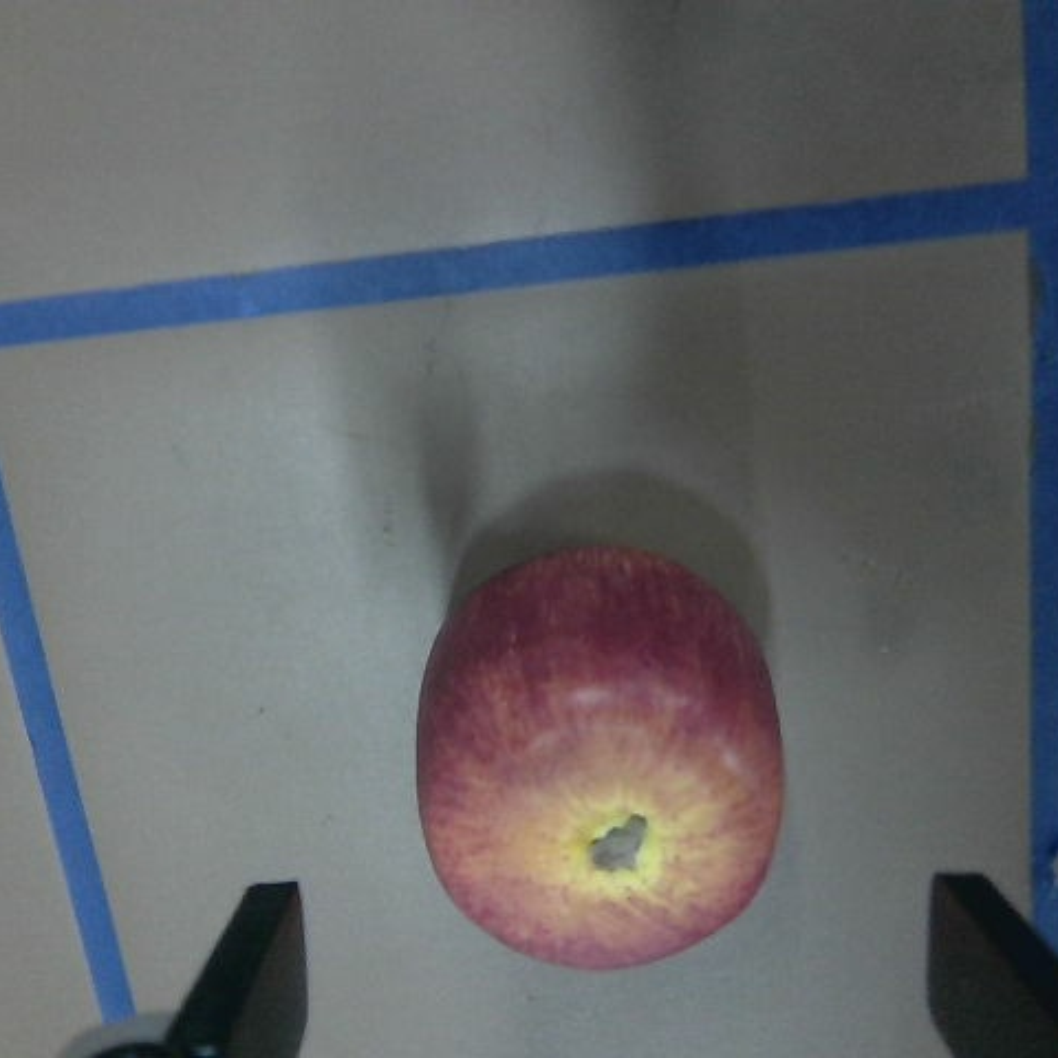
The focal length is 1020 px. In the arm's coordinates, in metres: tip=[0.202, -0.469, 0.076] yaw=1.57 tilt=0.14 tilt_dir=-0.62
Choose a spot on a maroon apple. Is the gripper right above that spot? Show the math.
Maroon apple: at (600, 761)
Where the gripper would land: (610, 842)
Error right in the image ≈ -0.002 m
Error up in the image ≈ 0.015 m
Image right, in the arm's axes = (cos(yaw), sin(yaw)) = (cos(1.57), sin(1.57)) = (0.001, 1.000)
Image up, in the arm's axes = (-sin(yaw), cos(yaw)) = (-1.000, 0.001)
Move = error right * image right + error up * image up = -0.002 * (0.001, 1.000) + 0.015 * (-1.000, 0.001) = (-0.015, -0.002) m
Goal = tip + move = (0.202, -0.469) + (-0.015, -0.002) = (0.187, -0.471) m
Distance to move = sqrt((-0.015)^2 + (-0.002)^2) = 0.015 m
Lined up (within 0.02 m)? 0.015 < 0.02, so yes
